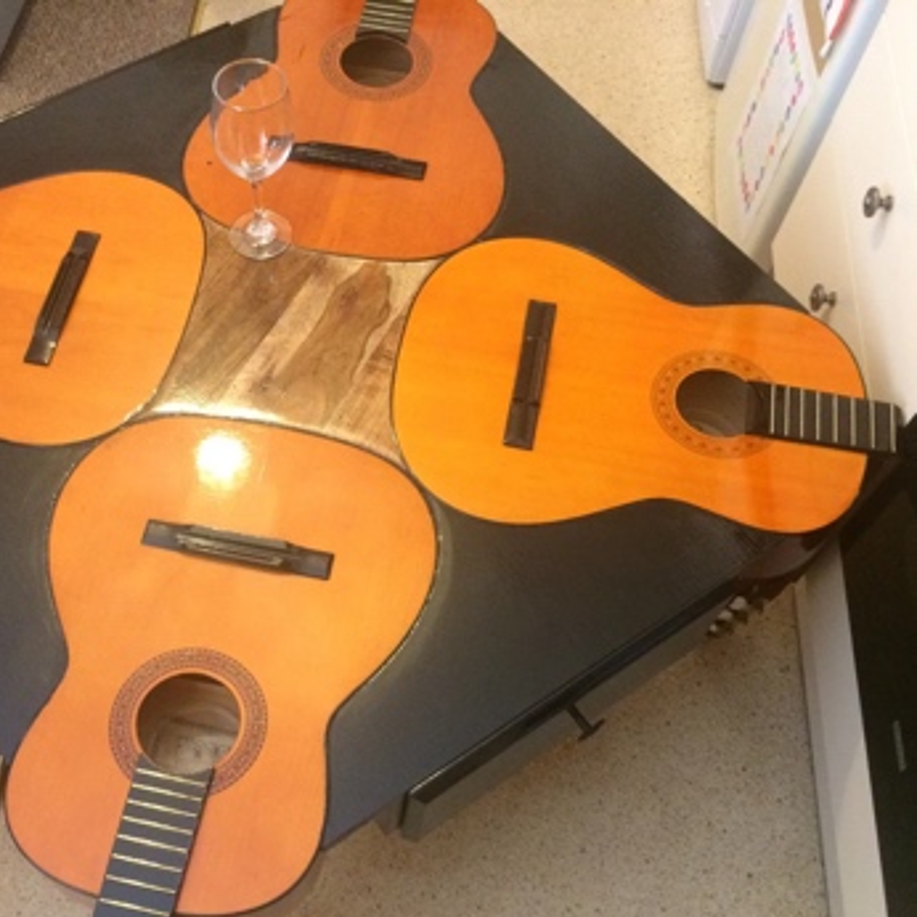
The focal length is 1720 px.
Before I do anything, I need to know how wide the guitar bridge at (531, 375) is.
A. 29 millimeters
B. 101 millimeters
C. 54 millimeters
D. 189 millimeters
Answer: A
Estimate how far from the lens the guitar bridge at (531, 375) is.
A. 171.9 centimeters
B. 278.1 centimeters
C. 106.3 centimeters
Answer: A
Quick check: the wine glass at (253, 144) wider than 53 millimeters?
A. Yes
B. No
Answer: A
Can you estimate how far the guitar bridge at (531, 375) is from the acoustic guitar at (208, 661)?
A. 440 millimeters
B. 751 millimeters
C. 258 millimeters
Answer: A
